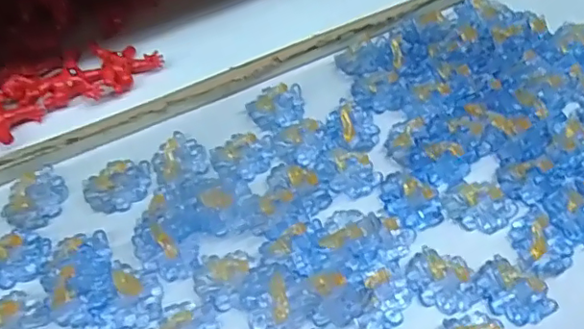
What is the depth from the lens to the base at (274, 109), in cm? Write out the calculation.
Edges: (247, 113), (301, 92)
Physical span parallel to the image plane ≈ 3.6 cm
Span in pixels = √((301 - 247)² + (113 - 92)²) = 58 px
Focal length ≈ 550 px
Distance = focal length · physical span / span in pixels = 550 · 3.6 / 58 = 34.1 cm
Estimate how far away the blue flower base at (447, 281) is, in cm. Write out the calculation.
Edges: (423, 248), (469, 308)
Physical span parallel to the image plane ≈ 3.9 cm
Span in pixels = √((469 - 423)² + (308 - 248)²) = 76 px
Distance = focal length · physical span / span in pixels = 550 · 3.9 / 76 = 28.2 cm
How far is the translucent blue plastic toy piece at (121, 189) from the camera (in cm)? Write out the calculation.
Edges: (82, 184), (150, 184)
Physical span parallel to the image plane ≈ 3.8 cm
Span in pixels = 150 - 82 = 68 px
Distance = focal length · physical span / span in pixels = 550 · 3.8 / 68 = 30.7 cm
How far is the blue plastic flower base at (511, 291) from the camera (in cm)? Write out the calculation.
Edges: (478, 270), (554, 311)
Physical span parallel to the image plane ≈ 4.4 cm
Span in pixels = √((554 - 478)² + (311 - 270)²) = 86 px
Distance = focal length · physical span / span in pixels = 550 · 4.4 / 86 = 28.1 cm
